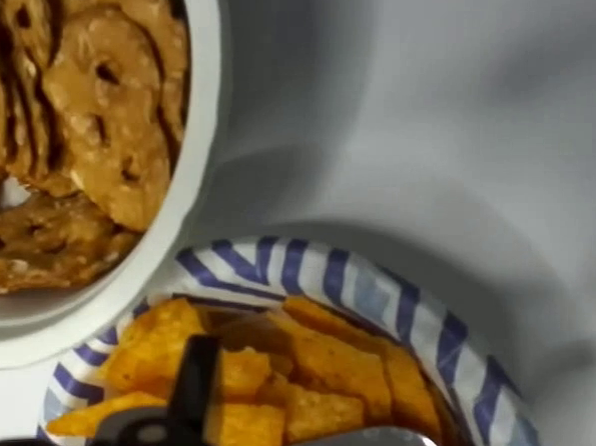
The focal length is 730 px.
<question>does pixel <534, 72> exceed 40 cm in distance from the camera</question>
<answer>No.</answer>
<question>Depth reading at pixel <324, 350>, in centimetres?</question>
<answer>19.9</answer>
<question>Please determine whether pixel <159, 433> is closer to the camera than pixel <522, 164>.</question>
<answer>Yes.</answer>
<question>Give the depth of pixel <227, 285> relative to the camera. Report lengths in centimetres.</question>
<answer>19.6</answer>
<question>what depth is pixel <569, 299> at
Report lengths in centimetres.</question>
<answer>20.1</answer>
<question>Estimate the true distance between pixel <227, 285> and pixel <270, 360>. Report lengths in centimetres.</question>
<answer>2.9</answer>
